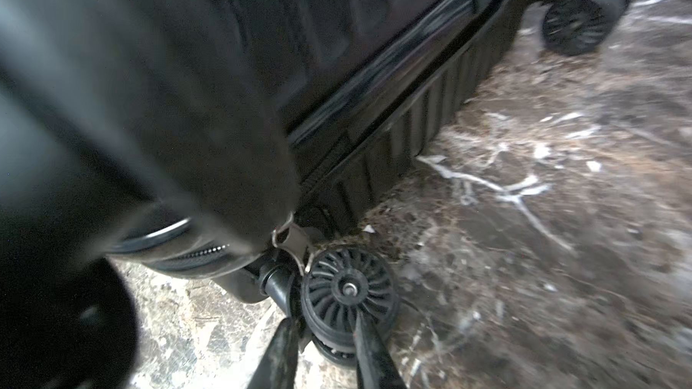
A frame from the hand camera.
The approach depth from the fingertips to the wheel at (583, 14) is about 8 in.
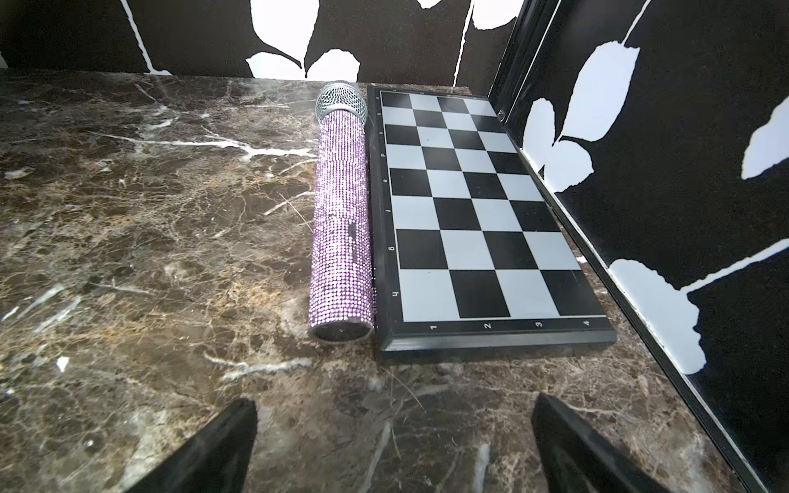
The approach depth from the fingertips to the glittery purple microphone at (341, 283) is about 3 in.
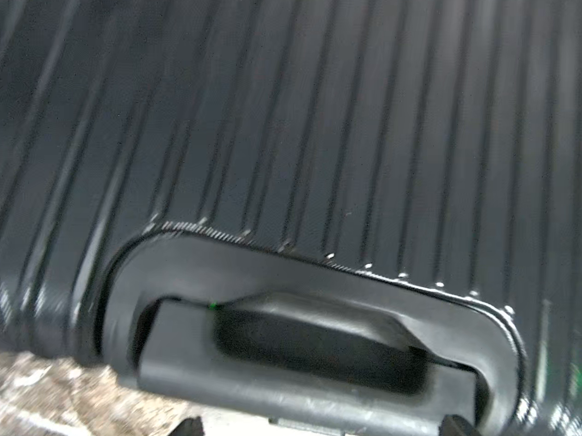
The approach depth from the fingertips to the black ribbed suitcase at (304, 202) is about 3 in.
